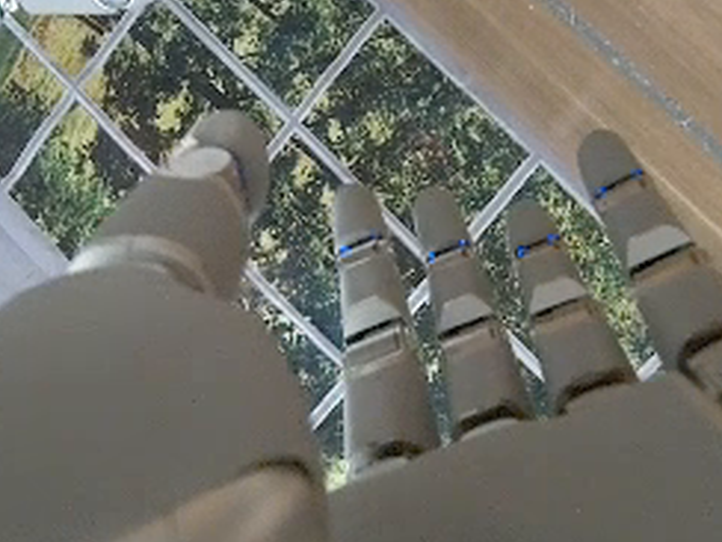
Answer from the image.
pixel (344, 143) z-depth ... 25.6 inches
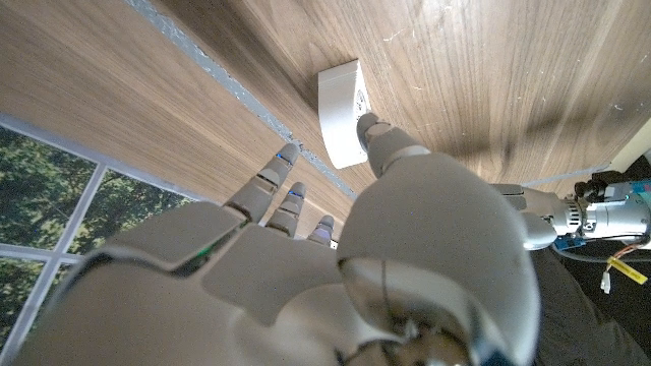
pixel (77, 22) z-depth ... 7.8 inches
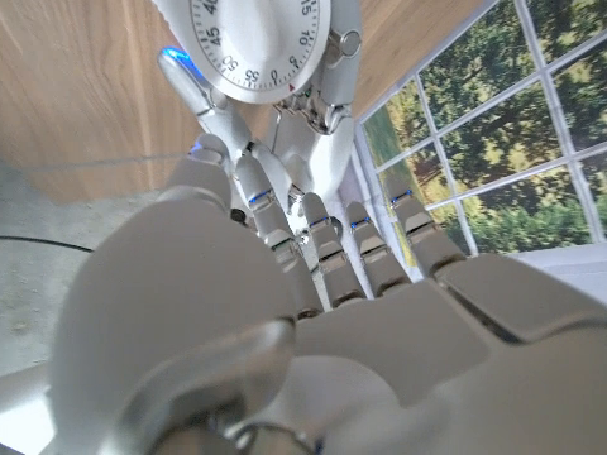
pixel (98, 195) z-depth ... 30.8 inches
